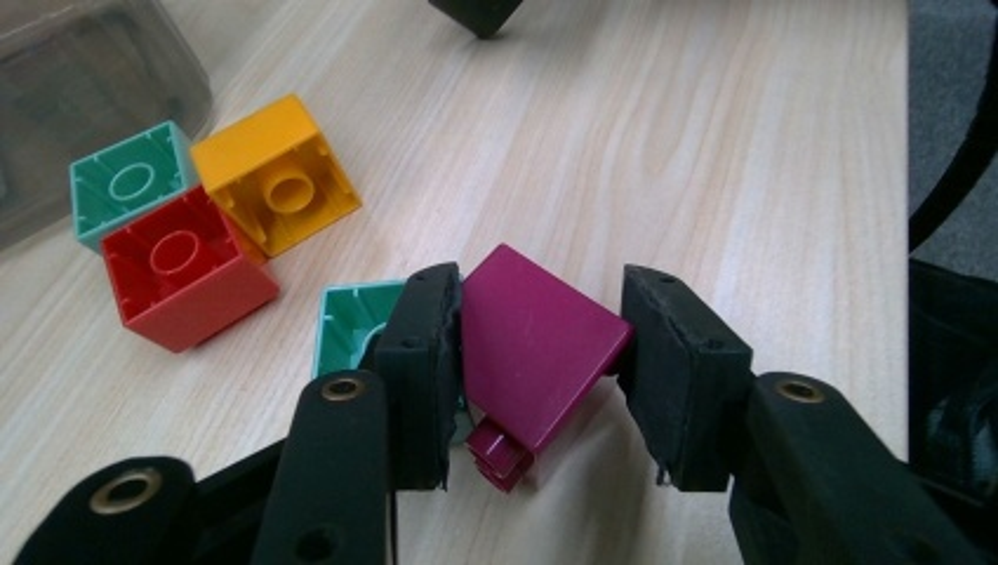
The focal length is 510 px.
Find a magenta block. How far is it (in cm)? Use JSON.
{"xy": [535, 347], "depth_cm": 9.1}
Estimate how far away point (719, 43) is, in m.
0.171
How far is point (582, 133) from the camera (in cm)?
16.0
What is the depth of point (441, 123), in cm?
16.9
